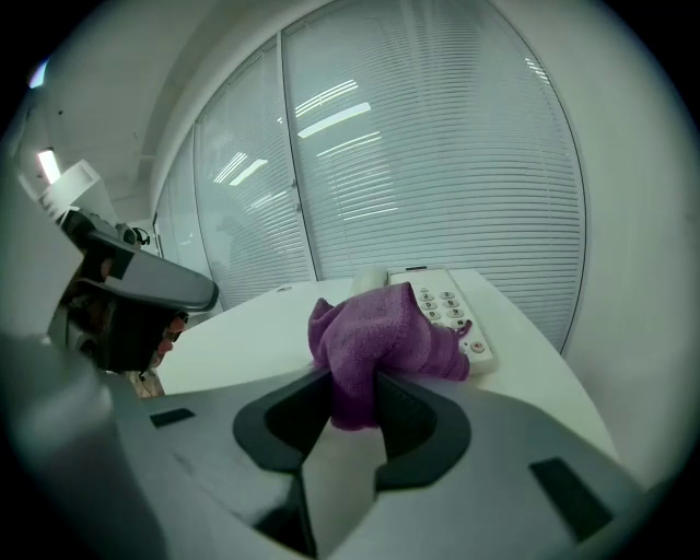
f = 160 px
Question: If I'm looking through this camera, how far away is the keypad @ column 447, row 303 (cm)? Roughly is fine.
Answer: 21 cm

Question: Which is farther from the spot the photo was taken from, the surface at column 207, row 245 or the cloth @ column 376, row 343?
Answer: the surface at column 207, row 245

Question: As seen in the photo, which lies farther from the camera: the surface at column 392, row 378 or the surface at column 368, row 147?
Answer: the surface at column 368, row 147

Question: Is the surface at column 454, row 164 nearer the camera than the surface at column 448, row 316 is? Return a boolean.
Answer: false

